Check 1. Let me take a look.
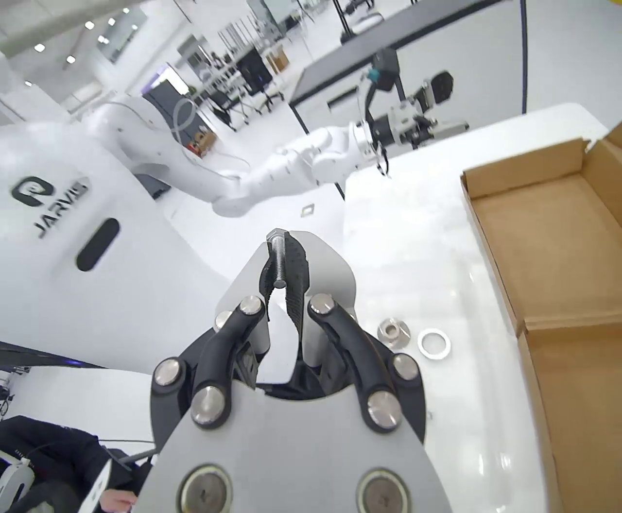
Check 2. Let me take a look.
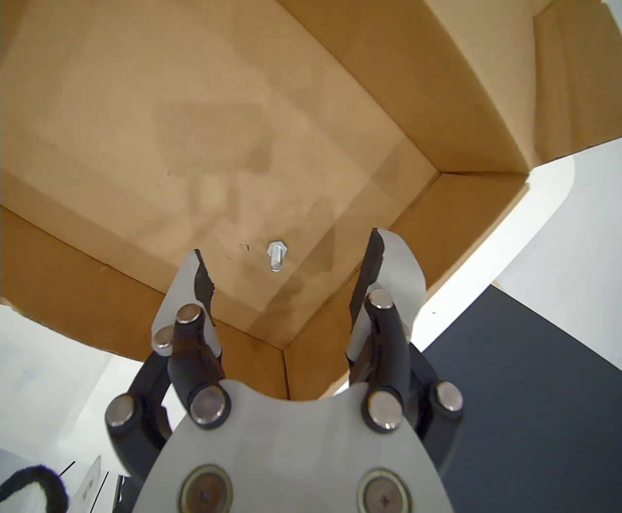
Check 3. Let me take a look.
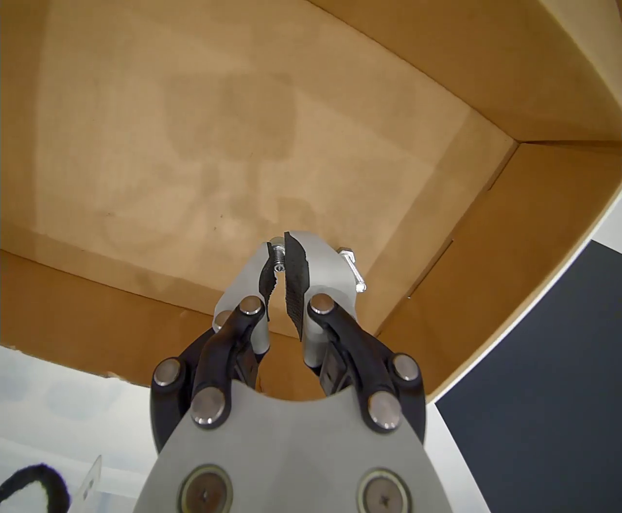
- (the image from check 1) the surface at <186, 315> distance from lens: 34.5 cm
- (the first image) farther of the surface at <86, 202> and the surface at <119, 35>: The surface at <119, 35>
